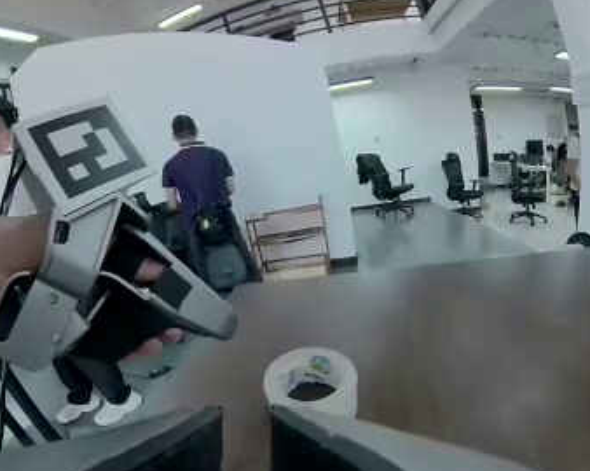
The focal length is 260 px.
**Question:** Figure out the depth difference between the surface at column 383, row 400 and the closer surface at column 75, row 335
**Answer:** around 17.9 cm

**Question:** Camera distance of the tape seen at column 311, row 381?
**Answer:** around 31.3 cm

**Question:** does the camera sit more than 850 cm from the surface at column 384, row 145
**Answer:** no

**Question:** please estimate depth for the surface at column 343, row 191
**Answer:** around 253.4 cm

**Question:** How long would a straight line from the surface at column 437, row 360 to the surface at column 383, row 400 be?
**Answer:** around 11.1 cm

**Question:** How far from the tape seen at column 311, row 381 is the surface at column 384, row 145?
**Answer:** around 511.3 cm

**Question:** From the camera's point of view, which is nearer: the surface at column 437, row 360 or the surface at column 435, row 274?
**Answer:** the surface at column 437, row 360

